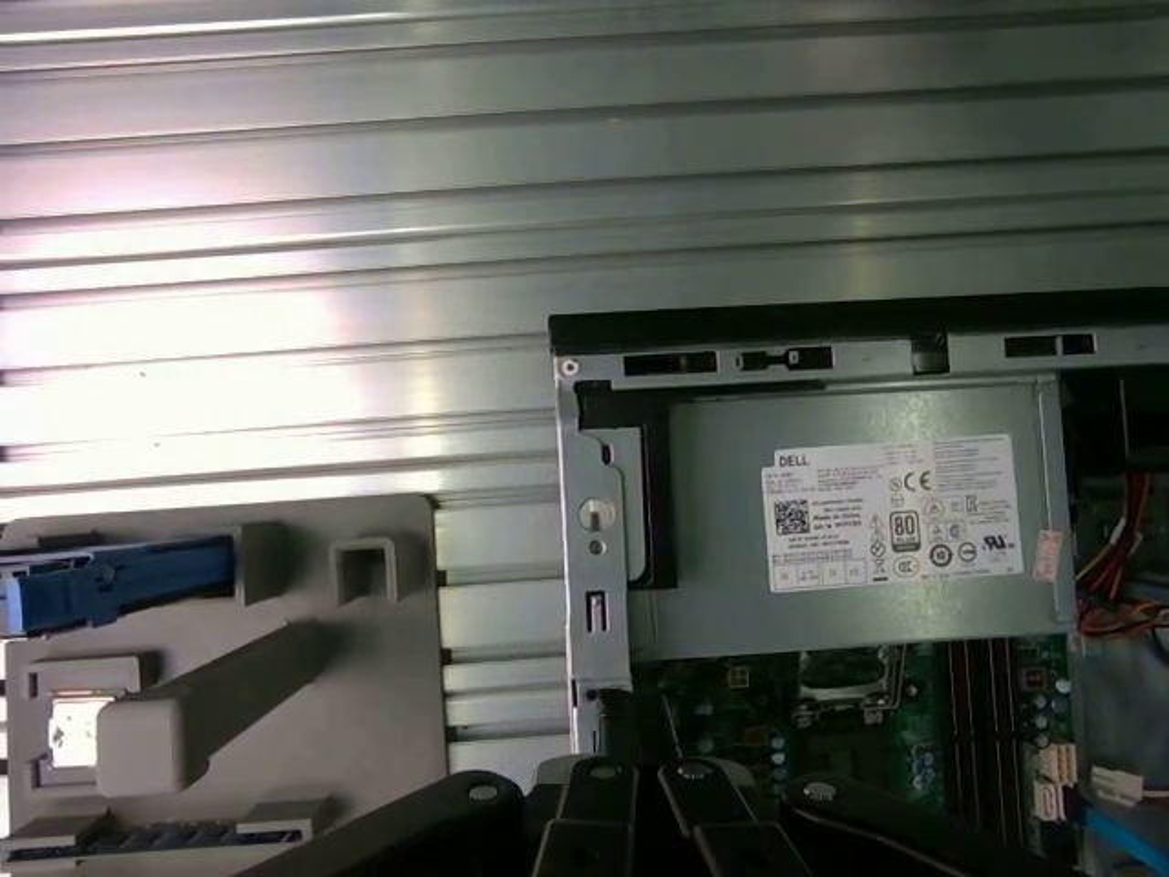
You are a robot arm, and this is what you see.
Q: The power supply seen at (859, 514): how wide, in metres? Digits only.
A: 0.077
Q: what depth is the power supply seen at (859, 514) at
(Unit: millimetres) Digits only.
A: 217
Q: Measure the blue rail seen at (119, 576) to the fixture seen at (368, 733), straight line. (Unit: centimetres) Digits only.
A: 16.0
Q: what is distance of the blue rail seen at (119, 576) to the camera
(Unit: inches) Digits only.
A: 9.8
